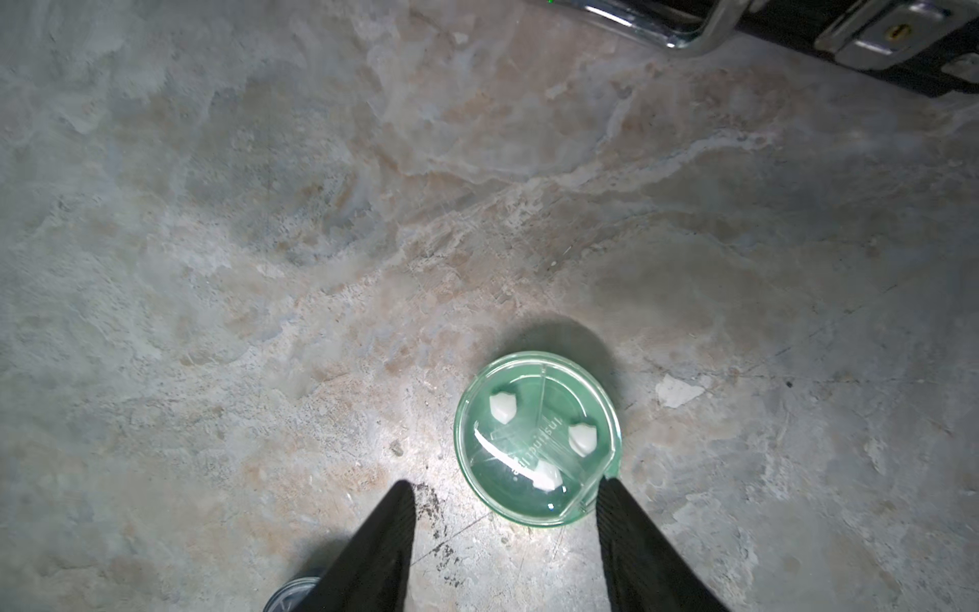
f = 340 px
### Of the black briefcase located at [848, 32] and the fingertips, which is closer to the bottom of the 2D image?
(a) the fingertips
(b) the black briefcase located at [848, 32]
(a)

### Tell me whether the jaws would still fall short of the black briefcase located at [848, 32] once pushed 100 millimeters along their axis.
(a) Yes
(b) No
(b)

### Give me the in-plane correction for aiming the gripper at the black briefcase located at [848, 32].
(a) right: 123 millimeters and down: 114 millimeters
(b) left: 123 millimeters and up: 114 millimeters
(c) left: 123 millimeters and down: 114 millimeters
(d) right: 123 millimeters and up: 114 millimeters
(d)

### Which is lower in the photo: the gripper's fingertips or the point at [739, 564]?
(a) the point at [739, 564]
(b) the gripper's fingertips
(a)

